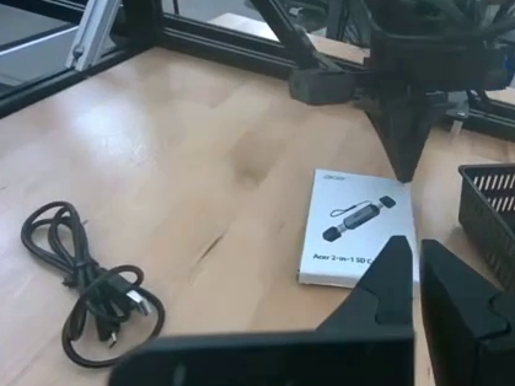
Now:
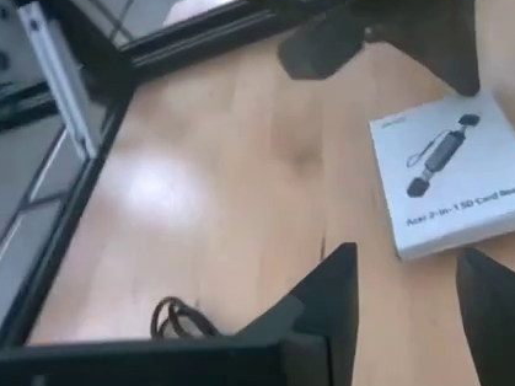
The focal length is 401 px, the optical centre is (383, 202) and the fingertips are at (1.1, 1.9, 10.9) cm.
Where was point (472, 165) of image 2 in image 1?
[375, 235]
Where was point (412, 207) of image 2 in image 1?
[321, 246]
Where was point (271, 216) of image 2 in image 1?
[191, 199]
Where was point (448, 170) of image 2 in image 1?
[357, 231]
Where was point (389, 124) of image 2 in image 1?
[330, 177]
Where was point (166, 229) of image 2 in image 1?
[93, 161]
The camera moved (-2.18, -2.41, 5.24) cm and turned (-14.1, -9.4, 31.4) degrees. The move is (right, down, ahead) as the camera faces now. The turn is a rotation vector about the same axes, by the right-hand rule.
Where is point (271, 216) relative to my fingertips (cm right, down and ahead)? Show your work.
In image 1: (191, 199)
Lens distortion: small
Without the rotation = (191, 199) rotated by (14.1, 9.4, -31.4) degrees = (263, 185)
Parallax in y = 185 - 216 = -31 px
Pixels from centre = 185 - 202 = -17 px
Depth = (focal length * move down - pixels from centre * move ahead) / parallax = (401 * (-2.41) - (-17) * 5.24) / (-31) = (-966.41 - (-89.08)) / (-31) = -877.33 / (-31) = 28.3 cm
Right of the camera = (x - centre x) * depth / focal length = (271 - 383) * 28.3 / 401 = -7.9 cm
Down from the camera = (y - centre y) * depth / focal length = (216 - 202) * 28.3 / 401 = 1.0 cm
From the fingertips = (right, down, depth) - fingertips = (-7.9, 1.0, 28.3) - (1.1, 1.9, 10.9) = (-9.0, -0.9, 17.4) cm
If I closed now, would that point be between the fingertips? no
